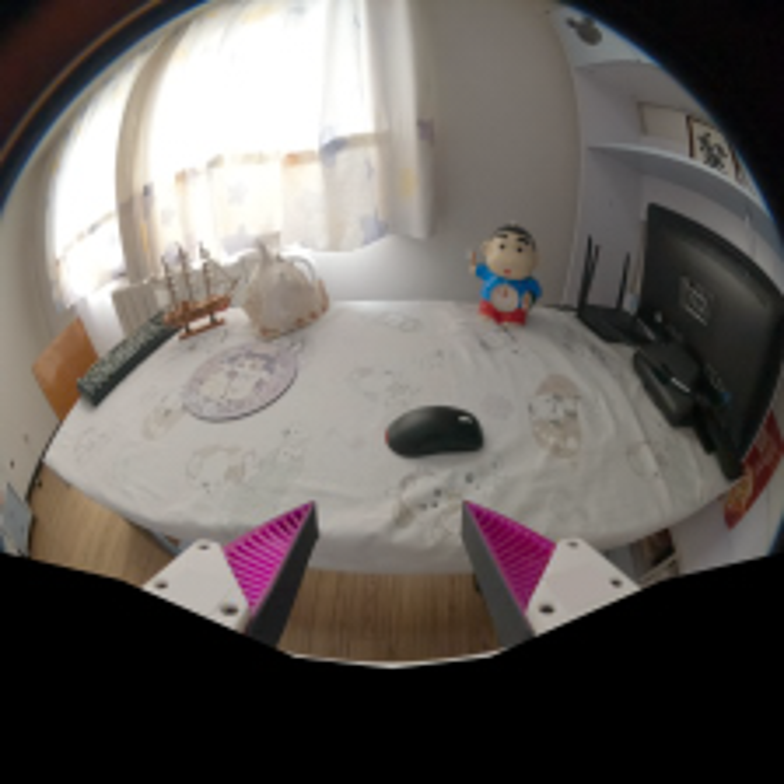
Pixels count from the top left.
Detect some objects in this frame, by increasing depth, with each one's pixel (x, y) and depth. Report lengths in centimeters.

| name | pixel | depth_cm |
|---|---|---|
| black computer mouse | [442, 428] | 38.0 |
| round purple placemat | [239, 379] | 49.8 |
| white fabric bag | [281, 295] | 57.2 |
| wooden model ship | [183, 309] | 58.2 |
| cartoon boy figurine | [509, 285] | 58.5 |

